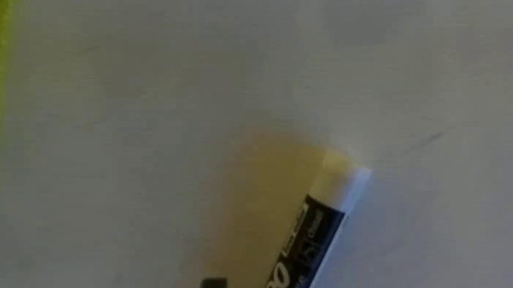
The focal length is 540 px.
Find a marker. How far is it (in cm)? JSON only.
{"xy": [342, 177], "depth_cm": 20.6}
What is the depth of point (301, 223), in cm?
20.7
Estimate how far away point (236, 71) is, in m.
0.203
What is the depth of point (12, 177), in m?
0.215
